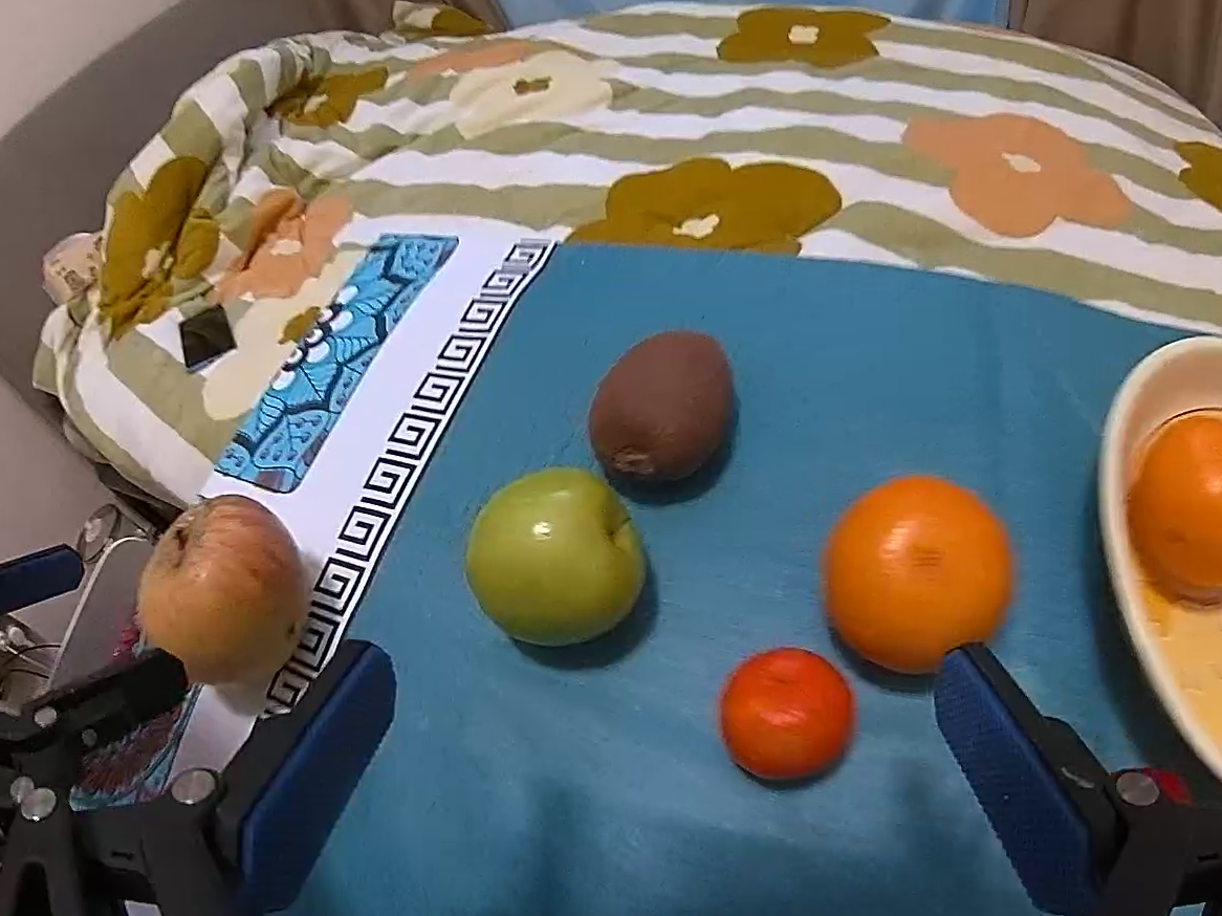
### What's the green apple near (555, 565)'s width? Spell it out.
fifty-two millimetres

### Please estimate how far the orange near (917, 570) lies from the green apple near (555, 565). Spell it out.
ninety-nine millimetres

